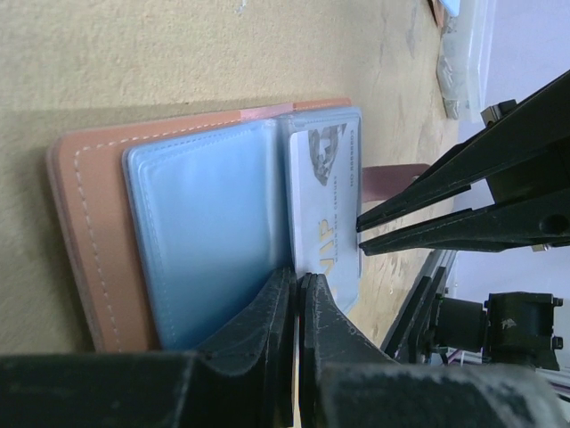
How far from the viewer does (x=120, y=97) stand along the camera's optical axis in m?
0.093

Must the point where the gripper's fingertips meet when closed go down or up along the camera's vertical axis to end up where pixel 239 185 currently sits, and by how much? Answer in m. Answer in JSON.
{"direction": "up", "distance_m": 0.034}

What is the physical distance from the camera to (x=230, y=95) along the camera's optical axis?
12.6cm

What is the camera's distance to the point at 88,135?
8.2 centimetres

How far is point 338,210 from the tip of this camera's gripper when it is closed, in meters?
0.033

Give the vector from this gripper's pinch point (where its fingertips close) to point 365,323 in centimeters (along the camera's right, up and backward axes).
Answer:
(5.4, -5.5, -13.1)

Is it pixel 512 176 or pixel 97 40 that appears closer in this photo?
pixel 97 40

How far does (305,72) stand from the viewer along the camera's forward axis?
166 mm

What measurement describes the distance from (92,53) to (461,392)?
0.308 feet

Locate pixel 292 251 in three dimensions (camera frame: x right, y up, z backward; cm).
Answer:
(0.3, -1.3, -13.5)

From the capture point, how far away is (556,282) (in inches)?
25.70

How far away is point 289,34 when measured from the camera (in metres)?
0.153

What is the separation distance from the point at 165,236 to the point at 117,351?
0.093 ft

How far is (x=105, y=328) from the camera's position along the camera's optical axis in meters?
0.088

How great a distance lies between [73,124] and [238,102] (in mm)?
56

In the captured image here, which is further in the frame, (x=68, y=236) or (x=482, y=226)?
(x=482, y=226)

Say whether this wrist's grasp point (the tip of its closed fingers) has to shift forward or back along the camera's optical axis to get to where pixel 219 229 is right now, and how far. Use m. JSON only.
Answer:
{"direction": "back", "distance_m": 0.038}

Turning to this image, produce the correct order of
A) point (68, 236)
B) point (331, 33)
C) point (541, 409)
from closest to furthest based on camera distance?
1. point (541, 409)
2. point (68, 236)
3. point (331, 33)

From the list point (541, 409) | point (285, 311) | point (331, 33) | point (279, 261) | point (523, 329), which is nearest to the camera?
point (541, 409)

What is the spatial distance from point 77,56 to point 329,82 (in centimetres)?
12.5

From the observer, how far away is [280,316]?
9.7 cm

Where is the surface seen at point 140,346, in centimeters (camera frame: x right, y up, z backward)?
(-3.5, -3.2, -9.6)

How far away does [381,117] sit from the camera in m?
0.262

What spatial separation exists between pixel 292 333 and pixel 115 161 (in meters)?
0.067

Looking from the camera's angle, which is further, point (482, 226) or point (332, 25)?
point (332, 25)

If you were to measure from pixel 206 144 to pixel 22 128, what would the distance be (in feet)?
0.128

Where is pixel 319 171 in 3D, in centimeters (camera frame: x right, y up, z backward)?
(1.3, 1.6, -14.1)
